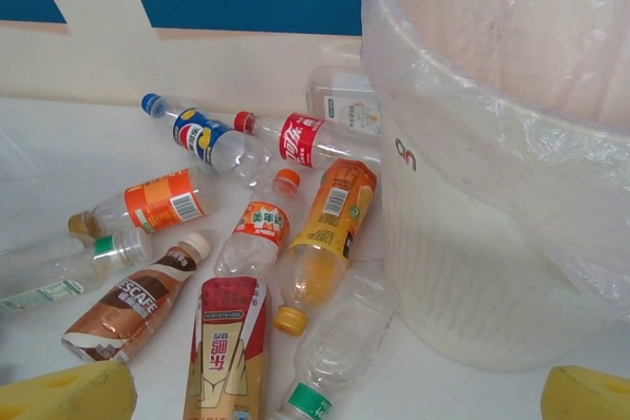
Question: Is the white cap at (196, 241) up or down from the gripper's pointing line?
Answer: Down

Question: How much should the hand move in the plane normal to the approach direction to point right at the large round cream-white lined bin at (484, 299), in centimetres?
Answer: Right: 9.8 cm, down: 8.7 cm

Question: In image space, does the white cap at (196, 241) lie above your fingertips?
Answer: Yes

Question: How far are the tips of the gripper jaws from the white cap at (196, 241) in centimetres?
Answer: 39.5 cm

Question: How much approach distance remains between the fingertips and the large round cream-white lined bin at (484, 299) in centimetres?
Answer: 15.7 cm

